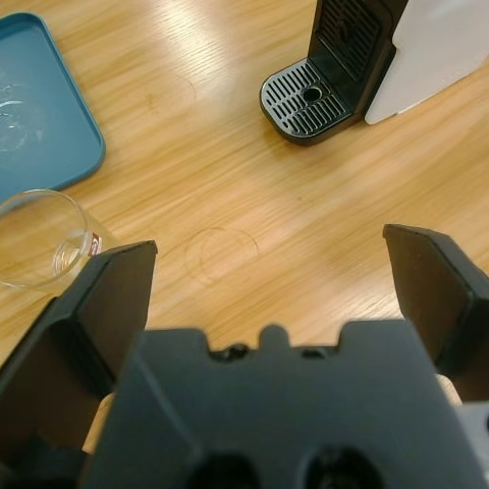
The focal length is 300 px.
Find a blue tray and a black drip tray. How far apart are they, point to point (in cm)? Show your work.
Blue tray: at (15, 129), depth ≈ 31.8 cm
Black drip tray: at (301, 102), depth ≈ 31.9 cm
Gap across the image ≈ 30.6 cm
Depth gap = 31.9 − 31.8 = 0.1 cm
Straight-line distance = √(gap across the image² + depth gap²) = √(30.6² + 0.1²) = 30.6 cm
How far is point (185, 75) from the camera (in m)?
0.35
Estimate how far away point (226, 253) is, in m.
0.30
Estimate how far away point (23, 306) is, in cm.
28.1
